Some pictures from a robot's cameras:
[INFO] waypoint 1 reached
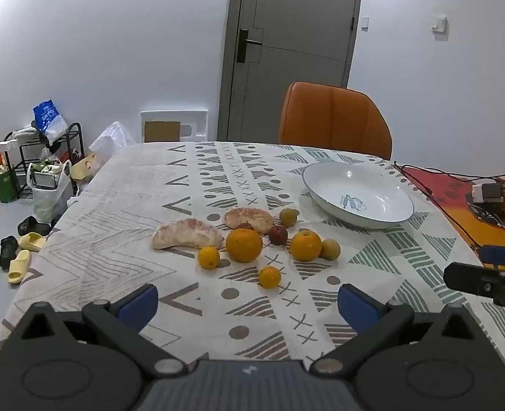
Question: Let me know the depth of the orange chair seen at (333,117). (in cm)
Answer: About 94.9 centimetres.

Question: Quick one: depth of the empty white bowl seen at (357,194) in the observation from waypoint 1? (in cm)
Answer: I'd estimate 49.8 centimetres.

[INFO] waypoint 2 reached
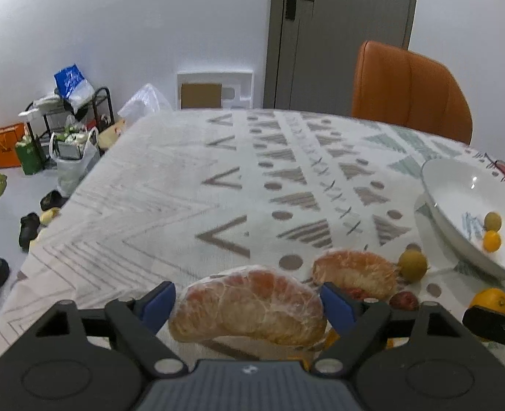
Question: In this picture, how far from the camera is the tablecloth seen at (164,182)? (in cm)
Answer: Roughly 28.2 centimetres from the viewpoint.

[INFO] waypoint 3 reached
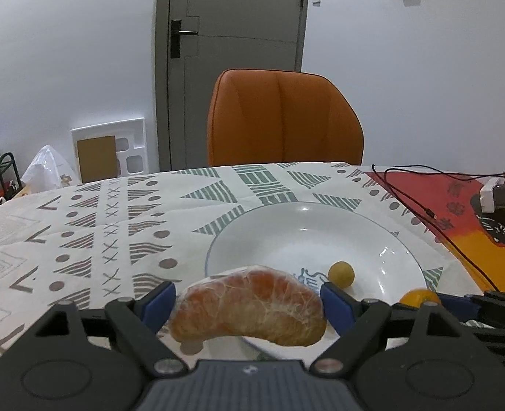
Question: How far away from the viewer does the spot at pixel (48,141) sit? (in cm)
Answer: 129.1 centimetres or so.

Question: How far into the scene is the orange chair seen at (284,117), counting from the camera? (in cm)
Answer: Around 73.5 centimetres.

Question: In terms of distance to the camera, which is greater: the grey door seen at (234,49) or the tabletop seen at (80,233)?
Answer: The grey door.

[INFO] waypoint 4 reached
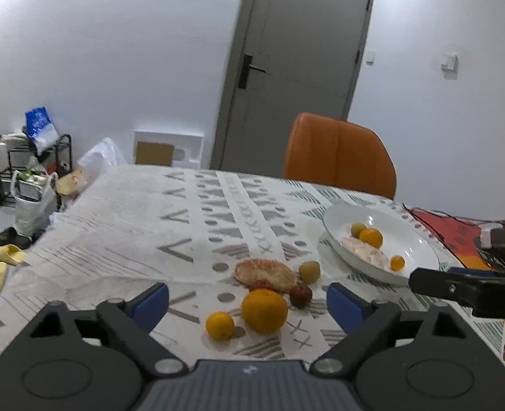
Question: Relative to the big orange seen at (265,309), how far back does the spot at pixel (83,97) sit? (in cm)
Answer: The spot at pixel (83,97) is farther by 121.5 centimetres.

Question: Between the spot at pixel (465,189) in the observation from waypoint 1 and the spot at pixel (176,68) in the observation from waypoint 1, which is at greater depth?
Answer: The spot at pixel (176,68) in the observation from waypoint 1 is the more distant one.

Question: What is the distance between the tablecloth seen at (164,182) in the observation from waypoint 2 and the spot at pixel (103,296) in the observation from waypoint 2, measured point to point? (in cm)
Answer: Straight line: 14.4 centimetres.

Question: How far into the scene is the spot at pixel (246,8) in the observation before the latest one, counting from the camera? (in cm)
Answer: Approximately 129.4 centimetres.

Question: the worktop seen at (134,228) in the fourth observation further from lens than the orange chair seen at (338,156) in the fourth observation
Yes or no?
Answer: no

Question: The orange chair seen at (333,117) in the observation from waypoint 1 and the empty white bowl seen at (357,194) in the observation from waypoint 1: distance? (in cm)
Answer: The distance is about 55.3 centimetres.

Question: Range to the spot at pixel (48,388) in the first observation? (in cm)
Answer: Looks like 3.7 centimetres.

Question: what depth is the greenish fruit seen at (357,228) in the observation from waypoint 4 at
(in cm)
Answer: It's about 42.7 centimetres away.

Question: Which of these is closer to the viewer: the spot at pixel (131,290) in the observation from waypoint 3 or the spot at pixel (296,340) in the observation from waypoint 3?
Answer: The spot at pixel (296,340) in the observation from waypoint 3, I think.

